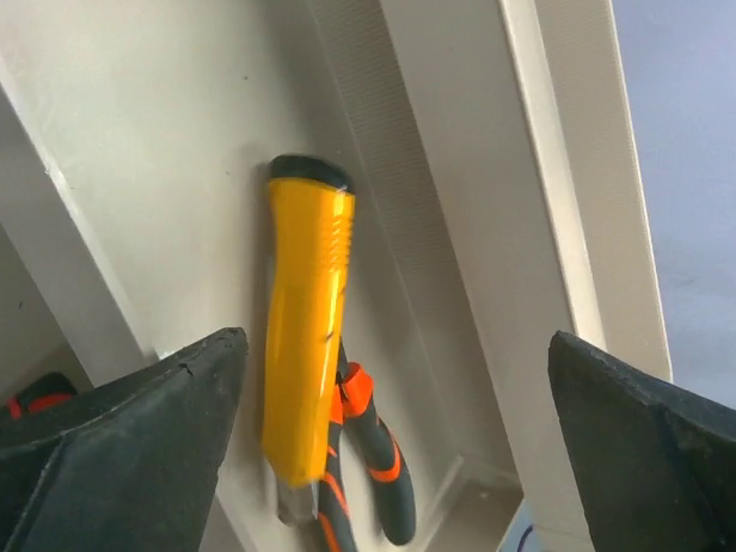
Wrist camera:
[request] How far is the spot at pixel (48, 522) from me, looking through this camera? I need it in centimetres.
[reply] 7.0
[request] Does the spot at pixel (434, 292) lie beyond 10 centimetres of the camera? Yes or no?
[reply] Yes
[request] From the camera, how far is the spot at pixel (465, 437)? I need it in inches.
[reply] 12.4
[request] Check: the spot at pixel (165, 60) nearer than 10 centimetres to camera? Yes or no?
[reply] No
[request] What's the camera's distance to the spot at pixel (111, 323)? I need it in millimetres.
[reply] 144
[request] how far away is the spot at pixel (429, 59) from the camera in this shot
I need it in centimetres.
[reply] 18.7
